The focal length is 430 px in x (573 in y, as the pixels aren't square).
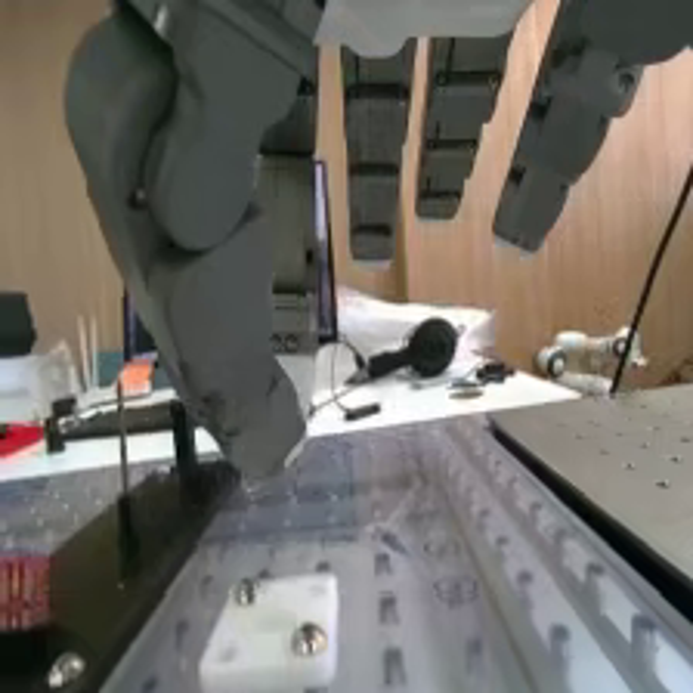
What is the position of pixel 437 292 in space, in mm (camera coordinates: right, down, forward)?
(509, -234, 2497)

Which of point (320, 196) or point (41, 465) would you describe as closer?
point (41, 465)

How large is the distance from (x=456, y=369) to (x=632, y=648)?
856mm

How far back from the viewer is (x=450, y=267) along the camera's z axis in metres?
2.491

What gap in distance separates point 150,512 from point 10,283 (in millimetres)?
3337

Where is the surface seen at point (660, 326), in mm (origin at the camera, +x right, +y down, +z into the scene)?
(1912, -87, 2597)

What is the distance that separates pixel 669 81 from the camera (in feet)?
8.345

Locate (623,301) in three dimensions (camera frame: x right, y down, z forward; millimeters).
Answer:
(1703, -205, 2631)

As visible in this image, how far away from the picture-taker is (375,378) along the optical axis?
0.995 m

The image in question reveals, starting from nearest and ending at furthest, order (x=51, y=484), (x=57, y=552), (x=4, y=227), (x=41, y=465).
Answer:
(x=57, y=552) → (x=51, y=484) → (x=41, y=465) → (x=4, y=227)

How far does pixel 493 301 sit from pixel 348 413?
1992 millimetres

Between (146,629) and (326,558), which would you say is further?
(326,558)

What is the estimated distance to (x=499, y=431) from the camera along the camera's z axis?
33.0cm

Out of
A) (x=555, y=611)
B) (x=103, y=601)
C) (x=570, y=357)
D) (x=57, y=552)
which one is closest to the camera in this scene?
(x=555, y=611)

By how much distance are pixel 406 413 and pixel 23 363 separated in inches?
45.41

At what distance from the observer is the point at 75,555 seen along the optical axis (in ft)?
0.649

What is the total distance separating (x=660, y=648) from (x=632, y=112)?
10.380ft

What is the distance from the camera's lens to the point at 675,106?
2546 millimetres

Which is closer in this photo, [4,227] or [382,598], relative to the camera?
[382,598]

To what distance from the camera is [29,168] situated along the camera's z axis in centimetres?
271.9

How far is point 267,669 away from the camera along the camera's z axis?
0.392 ft

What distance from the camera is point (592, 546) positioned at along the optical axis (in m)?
0.163

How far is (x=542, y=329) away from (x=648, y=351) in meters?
0.706
